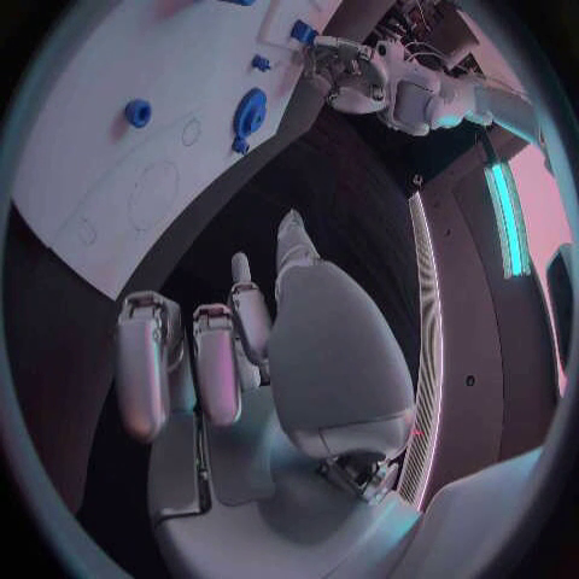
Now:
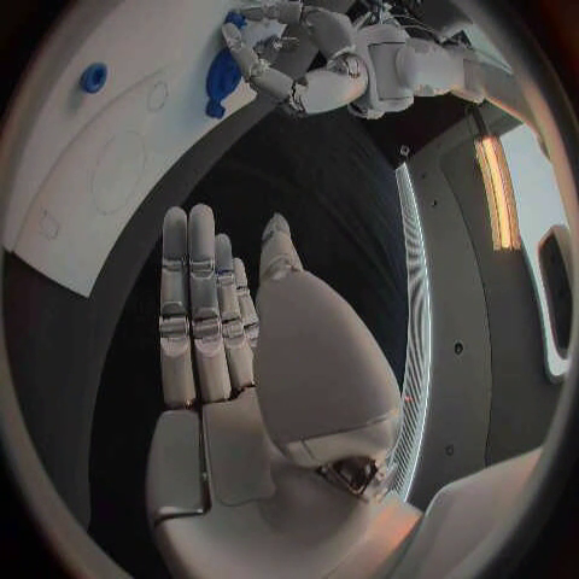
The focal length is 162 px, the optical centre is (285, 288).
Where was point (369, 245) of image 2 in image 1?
[381, 274]
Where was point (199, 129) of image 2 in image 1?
[226, 162]
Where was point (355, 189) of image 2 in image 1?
[368, 219]
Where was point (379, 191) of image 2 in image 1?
[392, 220]
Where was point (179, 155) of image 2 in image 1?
[206, 184]
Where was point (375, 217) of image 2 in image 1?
[388, 246]
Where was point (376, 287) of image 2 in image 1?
[387, 316]
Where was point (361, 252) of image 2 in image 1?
[373, 281]
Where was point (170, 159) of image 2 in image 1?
[199, 188]
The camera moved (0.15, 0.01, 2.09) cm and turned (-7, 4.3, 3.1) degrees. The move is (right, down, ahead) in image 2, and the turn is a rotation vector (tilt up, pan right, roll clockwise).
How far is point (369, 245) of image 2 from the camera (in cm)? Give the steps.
Match in image 1: (381, 274)
Lens distortion: too large to triangulate
Depth ≈ 94.4 cm
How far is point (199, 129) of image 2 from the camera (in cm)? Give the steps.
Match in image 1: (226, 162)
Lens distortion: too large to triangulate
Depth ≈ 16.4 cm
